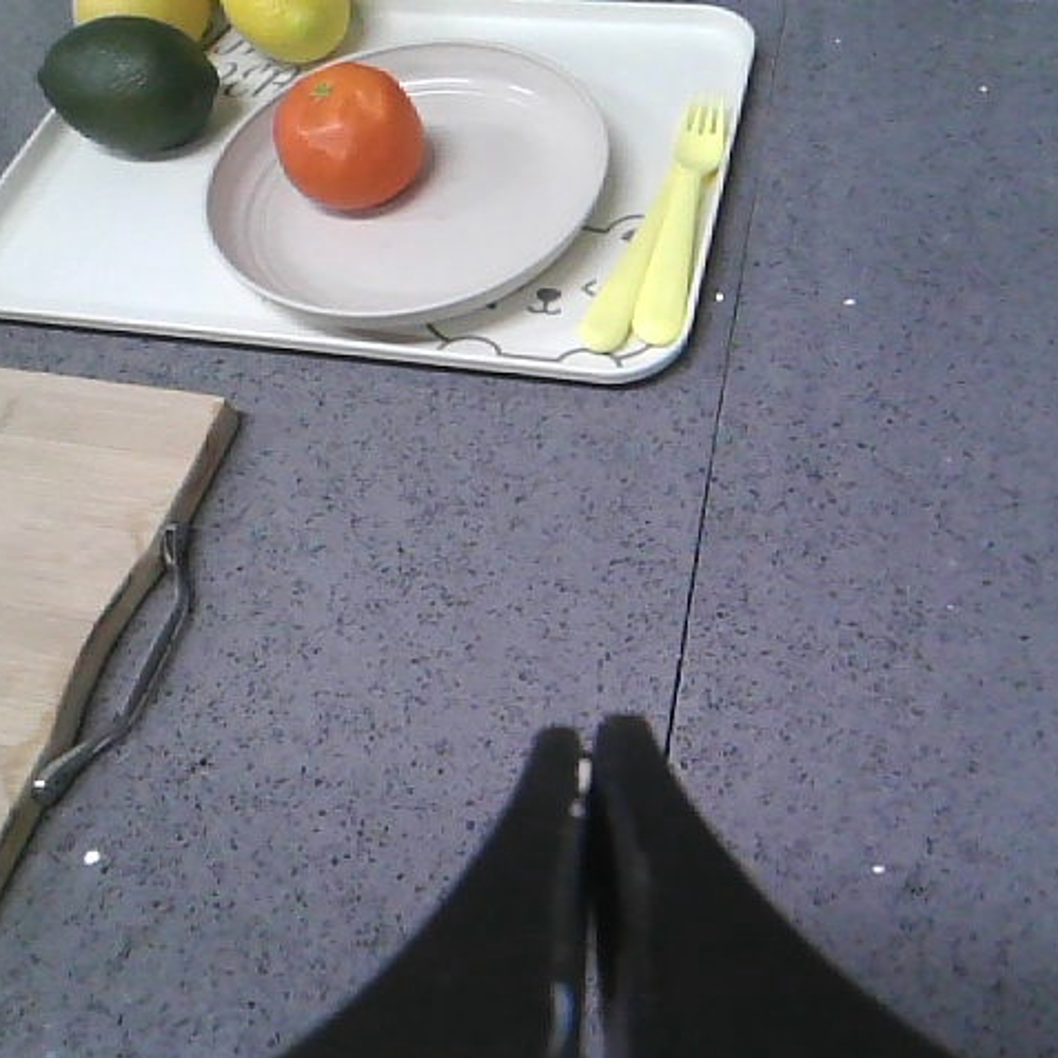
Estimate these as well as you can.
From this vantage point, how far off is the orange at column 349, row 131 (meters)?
0.508

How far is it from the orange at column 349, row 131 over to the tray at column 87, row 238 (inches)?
6.3

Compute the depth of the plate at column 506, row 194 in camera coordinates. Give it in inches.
21.8

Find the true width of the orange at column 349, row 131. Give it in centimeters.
7.0

